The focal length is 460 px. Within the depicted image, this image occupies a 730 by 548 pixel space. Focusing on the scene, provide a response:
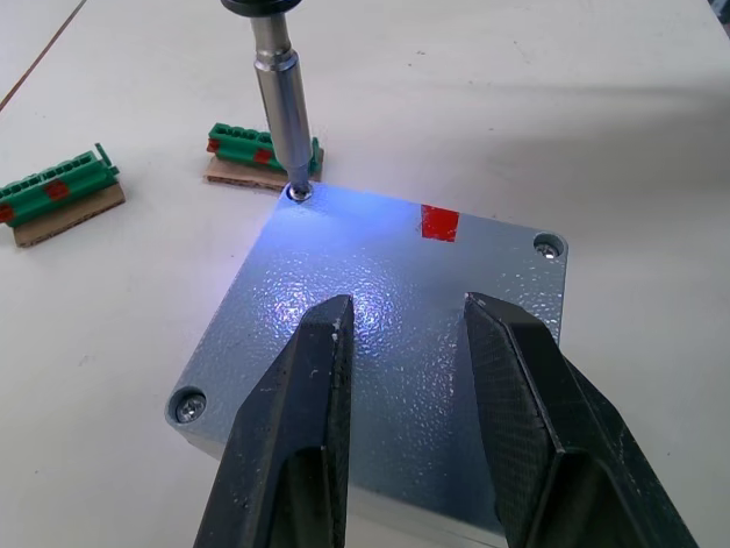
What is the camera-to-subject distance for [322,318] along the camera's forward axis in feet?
0.286

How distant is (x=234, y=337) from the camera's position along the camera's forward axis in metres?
0.104

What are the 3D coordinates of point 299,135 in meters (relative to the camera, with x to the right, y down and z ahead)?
(-0.016, -0.033, 0.110)

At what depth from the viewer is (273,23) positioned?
0.087 metres

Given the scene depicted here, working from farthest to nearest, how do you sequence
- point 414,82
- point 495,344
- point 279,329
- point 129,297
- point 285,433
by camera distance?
point 414,82, point 129,297, point 279,329, point 495,344, point 285,433

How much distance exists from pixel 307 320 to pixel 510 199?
14.4 centimetres

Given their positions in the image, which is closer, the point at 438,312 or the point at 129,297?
the point at 438,312

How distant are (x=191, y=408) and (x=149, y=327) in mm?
80

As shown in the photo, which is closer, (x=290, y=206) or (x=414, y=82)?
(x=290, y=206)

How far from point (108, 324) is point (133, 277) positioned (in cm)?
2.1

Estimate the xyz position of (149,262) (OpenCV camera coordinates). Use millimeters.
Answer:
(-86, -5, 183)

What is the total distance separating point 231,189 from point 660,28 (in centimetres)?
28.5

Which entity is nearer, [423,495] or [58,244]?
[423,495]

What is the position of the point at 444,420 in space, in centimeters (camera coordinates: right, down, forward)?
(1.6, 3.0, 9.3)

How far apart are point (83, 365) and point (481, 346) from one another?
0.458 ft

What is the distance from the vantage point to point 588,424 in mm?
62

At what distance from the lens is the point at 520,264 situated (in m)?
0.114

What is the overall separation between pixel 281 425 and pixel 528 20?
12.17 inches

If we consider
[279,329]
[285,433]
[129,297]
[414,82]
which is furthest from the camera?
[414,82]

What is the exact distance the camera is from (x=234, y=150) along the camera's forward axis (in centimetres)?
19.7

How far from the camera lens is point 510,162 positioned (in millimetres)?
216

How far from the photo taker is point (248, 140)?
0.195 metres

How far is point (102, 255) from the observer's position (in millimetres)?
184
